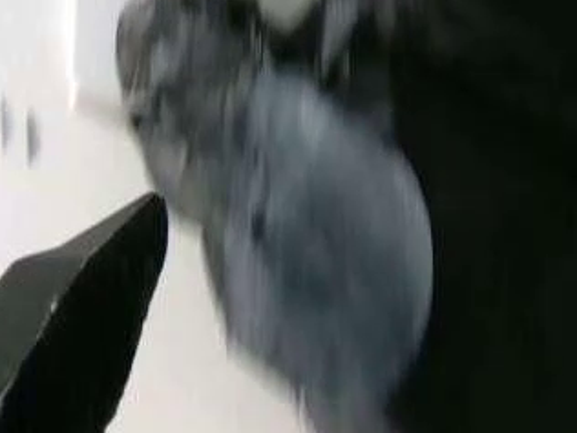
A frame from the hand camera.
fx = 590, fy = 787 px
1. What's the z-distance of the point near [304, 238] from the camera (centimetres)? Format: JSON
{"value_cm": 13.8}
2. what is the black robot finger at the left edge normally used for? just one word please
grasping
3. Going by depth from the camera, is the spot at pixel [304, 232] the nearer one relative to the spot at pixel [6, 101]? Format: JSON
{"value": true}
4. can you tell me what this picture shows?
it's a blurry close-up of a rounded, blue-grey, soft-looking thing beside a pale surface, with a dark area on the right and a black gripper finger poking in from the left.
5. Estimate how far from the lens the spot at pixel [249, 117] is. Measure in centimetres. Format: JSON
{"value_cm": 13.9}
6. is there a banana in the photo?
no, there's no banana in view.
